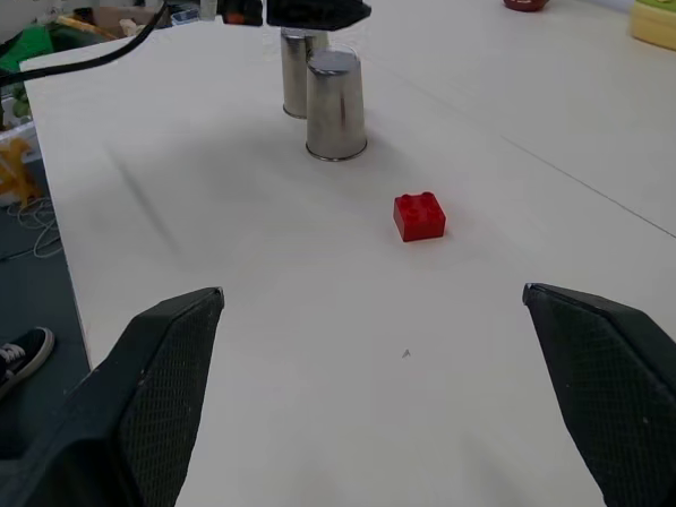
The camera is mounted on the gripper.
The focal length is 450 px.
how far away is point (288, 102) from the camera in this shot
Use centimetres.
44.4cm, roughly.
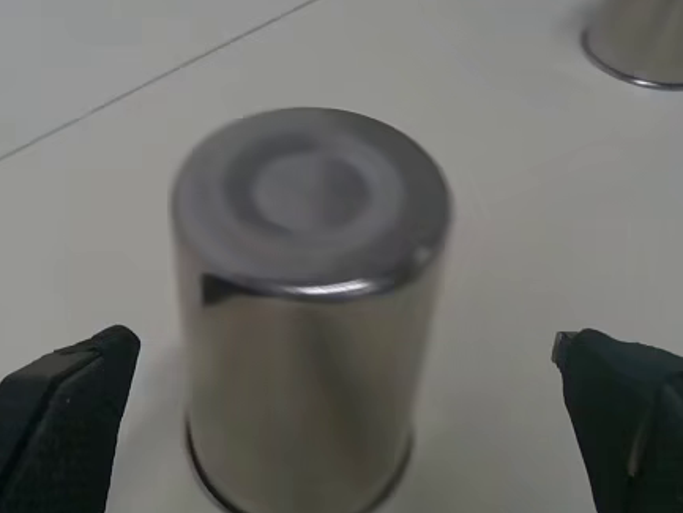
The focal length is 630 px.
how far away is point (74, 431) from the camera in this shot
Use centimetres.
7.1cm, roughly.
